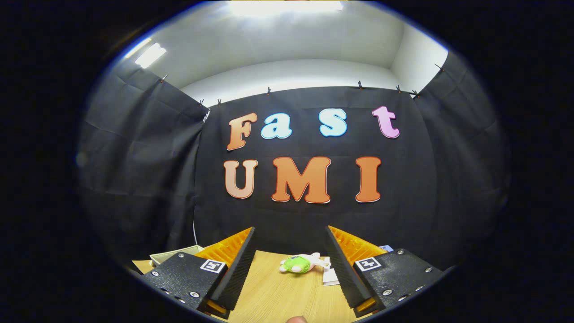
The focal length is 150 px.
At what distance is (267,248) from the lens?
0.823 meters

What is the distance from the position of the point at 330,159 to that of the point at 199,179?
1008 mm

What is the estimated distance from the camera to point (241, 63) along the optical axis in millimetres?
1737

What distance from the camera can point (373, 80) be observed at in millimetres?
1383

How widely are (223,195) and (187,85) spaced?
2.962 metres

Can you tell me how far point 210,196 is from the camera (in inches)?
39.52

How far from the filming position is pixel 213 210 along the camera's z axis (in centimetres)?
97.6

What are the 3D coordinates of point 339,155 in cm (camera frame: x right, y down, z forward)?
(29.7, -8.1, 86.8)

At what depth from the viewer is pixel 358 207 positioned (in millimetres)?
773

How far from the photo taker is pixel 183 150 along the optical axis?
0.944 m

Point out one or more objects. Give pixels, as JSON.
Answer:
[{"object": "wooden table", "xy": [278, 291]}, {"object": "person", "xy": [297, 320]}]

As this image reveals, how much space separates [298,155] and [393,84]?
1858 millimetres

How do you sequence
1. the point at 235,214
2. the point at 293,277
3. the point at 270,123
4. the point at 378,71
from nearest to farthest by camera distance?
the point at 293,277 < the point at 235,214 < the point at 270,123 < the point at 378,71

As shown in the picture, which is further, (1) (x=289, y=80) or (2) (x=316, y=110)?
(1) (x=289, y=80)

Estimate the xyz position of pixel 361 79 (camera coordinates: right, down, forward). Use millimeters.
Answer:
(914, -1316, 1416)

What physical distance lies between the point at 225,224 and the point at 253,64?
2.588m

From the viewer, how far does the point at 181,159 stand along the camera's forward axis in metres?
0.926

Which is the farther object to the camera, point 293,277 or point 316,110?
point 316,110
